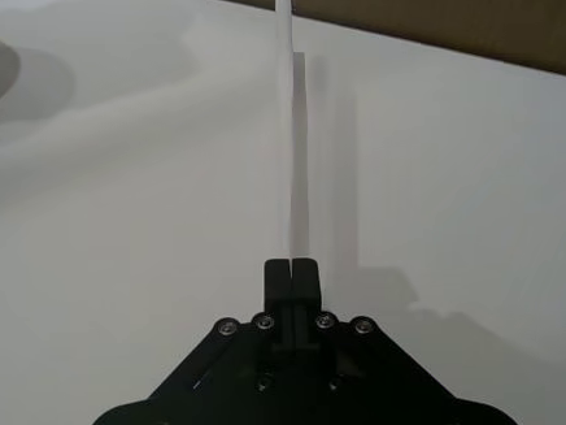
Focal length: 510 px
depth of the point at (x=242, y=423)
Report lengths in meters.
I'd say 0.113m.

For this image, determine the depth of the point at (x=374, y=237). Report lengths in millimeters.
About 233mm.

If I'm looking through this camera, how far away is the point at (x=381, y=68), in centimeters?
The point at (x=381, y=68) sits about 30.8cm away.

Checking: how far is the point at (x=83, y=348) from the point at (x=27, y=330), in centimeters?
It comes to 2.2cm.

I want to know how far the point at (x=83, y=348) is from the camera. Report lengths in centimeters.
18.1cm from the camera.

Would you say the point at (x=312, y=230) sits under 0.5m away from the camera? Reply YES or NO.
YES

